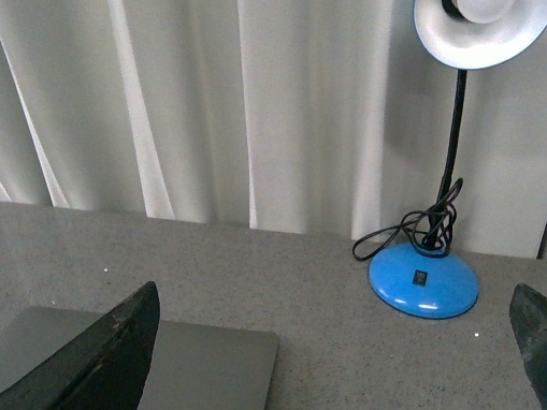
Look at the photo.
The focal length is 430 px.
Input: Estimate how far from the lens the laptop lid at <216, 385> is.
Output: 0.425 m
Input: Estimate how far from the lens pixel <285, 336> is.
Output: 0.489 m
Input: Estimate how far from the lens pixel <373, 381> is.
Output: 0.433 m
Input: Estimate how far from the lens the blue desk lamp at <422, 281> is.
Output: 0.522 m
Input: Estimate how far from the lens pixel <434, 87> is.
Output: 0.519 m
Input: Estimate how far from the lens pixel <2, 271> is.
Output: 0.608 m
